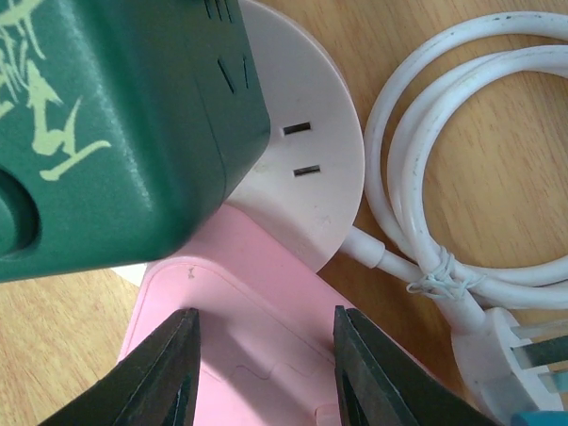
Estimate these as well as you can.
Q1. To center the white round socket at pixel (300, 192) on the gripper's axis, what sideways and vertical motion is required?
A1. right 0.4 inches and up 0.9 inches

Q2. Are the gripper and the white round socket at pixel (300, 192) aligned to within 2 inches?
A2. yes

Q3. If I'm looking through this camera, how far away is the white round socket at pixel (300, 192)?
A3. 4.5 inches

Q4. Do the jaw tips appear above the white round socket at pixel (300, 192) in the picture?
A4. no

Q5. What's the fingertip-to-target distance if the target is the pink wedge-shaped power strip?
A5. 0.2 inches

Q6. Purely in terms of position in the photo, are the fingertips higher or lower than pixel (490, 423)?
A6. higher

